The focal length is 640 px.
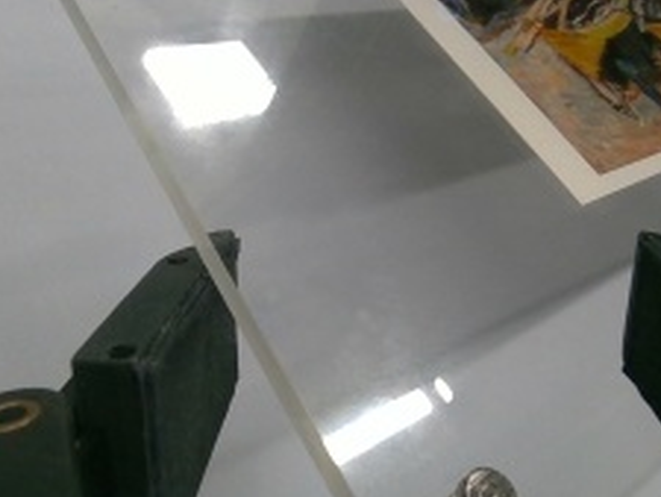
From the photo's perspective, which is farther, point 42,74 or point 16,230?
point 42,74

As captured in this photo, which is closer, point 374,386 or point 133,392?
point 133,392

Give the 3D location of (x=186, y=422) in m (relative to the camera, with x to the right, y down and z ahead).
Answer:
(-0.017, 0.021, 0.077)

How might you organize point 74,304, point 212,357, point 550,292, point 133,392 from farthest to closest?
1. point 550,292
2. point 74,304
3. point 212,357
4. point 133,392

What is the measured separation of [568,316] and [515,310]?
0.78 inches

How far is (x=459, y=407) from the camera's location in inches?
6.49

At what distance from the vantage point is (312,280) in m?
0.168

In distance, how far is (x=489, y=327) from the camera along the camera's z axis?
18.2 centimetres

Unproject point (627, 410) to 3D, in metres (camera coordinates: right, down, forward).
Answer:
(0.088, 0.048, 0.185)

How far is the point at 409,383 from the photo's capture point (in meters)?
0.163

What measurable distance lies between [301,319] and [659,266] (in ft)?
0.304

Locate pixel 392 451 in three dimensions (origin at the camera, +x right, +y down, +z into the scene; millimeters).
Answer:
(14, 46, 145)

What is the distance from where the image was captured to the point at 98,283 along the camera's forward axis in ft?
0.488

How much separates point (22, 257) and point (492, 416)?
121 mm

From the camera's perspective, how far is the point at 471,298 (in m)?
0.185

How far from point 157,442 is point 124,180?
0.366 feet

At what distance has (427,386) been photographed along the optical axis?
0.540ft

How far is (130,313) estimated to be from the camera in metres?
0.076

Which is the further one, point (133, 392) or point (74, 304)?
point (74, 304)

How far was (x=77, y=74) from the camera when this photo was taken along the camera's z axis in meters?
0.180

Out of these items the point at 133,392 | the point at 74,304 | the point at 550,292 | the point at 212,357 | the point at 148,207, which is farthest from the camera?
the point at 550,292
